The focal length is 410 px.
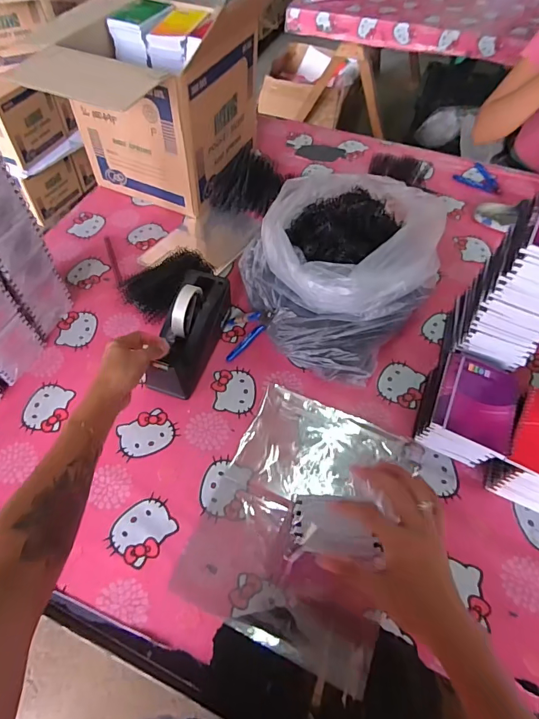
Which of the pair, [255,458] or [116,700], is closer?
[255,458]

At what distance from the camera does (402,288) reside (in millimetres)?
647

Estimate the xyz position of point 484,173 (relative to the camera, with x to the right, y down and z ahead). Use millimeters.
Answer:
(537, -469, 1051)

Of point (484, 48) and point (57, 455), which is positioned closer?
point (57, 455)

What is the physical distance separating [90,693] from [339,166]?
1693 millimetres

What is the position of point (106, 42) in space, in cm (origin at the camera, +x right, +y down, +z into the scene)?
(-35.7, -69.5, 85.6)

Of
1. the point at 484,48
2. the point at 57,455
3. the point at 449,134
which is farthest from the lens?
the point at 449,134

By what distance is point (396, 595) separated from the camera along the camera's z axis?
38.7 cm

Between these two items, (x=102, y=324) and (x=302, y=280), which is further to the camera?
(x=102, y=324)

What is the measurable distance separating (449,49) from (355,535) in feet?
6.78

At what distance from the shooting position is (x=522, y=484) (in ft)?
1.92

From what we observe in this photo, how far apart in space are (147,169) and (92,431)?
658 mm

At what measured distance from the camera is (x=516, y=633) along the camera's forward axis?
1.791ft

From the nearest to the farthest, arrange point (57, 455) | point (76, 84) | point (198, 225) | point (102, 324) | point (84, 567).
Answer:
point (57, 455), point (84, 567), point (102, 324), point (198, 225), point (76, 84)

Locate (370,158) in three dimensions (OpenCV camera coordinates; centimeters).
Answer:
(26.4, -53.1, 108.5)

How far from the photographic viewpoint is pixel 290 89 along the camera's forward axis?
86.10 inches

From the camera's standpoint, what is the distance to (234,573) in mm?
552

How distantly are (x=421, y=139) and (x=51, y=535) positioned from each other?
2449mm

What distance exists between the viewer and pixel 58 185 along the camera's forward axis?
2.12 metres

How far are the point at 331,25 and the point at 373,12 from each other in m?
0.20

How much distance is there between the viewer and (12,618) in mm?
322

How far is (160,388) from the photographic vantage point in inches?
27.30

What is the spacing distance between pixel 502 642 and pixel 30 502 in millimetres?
574
